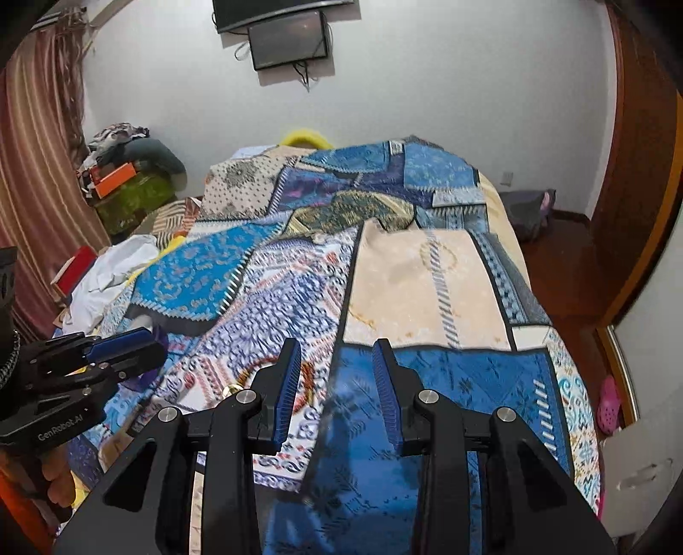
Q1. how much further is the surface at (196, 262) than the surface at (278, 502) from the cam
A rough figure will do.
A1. About 278mm.

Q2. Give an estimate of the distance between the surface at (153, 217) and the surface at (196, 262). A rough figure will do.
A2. About 951mm.

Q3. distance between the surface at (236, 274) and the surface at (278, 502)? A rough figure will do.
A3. About 297mm.

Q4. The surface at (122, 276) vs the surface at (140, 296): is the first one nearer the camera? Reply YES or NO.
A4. NO.

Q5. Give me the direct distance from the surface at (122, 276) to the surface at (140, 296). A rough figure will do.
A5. About 498mm.

